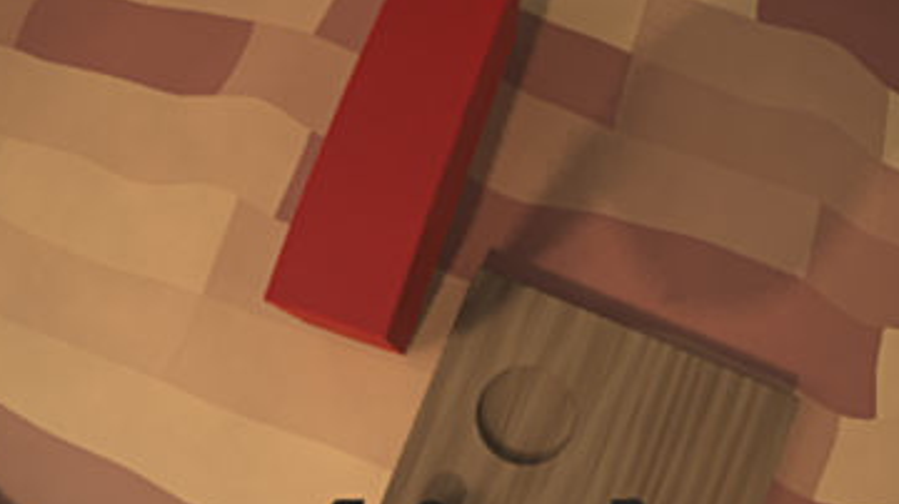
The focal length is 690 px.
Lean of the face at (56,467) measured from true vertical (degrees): 90
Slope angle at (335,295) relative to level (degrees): 0
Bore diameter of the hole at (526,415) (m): 0.03
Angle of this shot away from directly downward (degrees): 13
